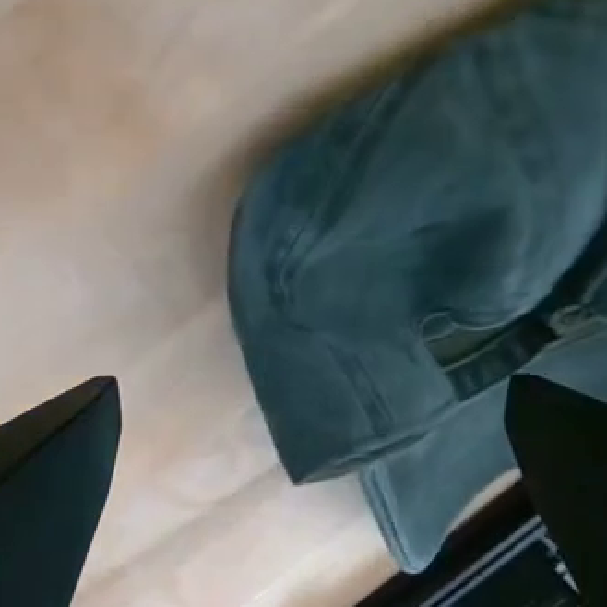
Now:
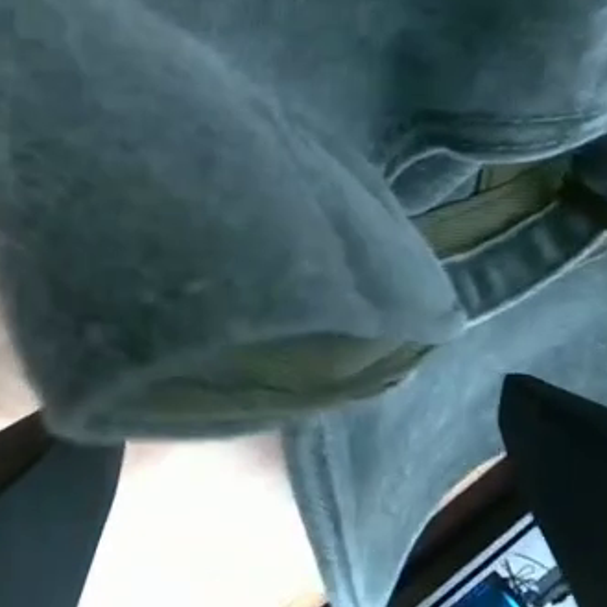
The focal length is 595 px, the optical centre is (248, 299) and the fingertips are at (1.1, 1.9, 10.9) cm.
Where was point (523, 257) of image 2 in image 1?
[501, 357]
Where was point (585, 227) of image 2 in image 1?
[538, 340]
